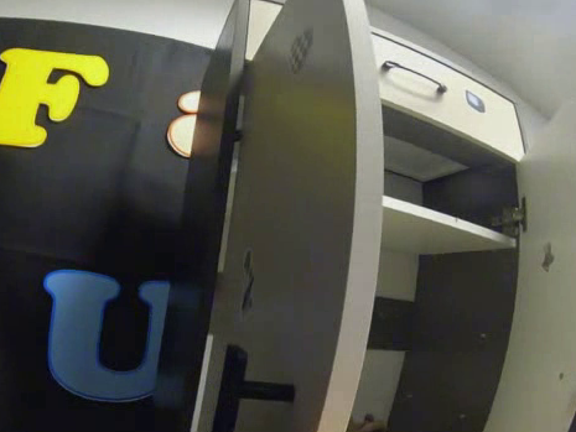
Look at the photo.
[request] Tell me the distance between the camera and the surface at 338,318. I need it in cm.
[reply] roughly 16.2cm
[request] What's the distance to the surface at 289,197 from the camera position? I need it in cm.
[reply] roughly 26.1cm
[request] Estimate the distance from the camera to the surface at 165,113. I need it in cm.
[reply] roughly 95.5cm
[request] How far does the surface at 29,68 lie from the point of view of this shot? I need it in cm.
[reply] roughly 79.5cm
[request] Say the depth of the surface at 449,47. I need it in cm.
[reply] roughly 220.5cm
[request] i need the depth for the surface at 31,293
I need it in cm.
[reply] roughly 69.4cm
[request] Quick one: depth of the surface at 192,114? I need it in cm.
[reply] roughly 99.5cm
